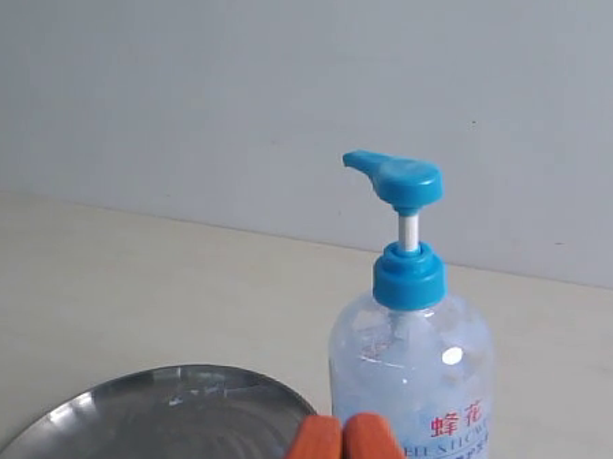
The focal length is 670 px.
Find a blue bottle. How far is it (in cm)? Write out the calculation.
Location: (410, 346)
Endpoints: (332, 331), (491, 342)
Span in the image = sqrt((491 - 332)^2 + (342 - 331)^2) = 159 px
Real span ≈ 8.4 cm
Depth = focal length * real span / span in the image = 670 * 8.4 / 159 = 35.4 cm
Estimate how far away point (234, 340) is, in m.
0.66
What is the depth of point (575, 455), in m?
0.50
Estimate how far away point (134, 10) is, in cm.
77.1
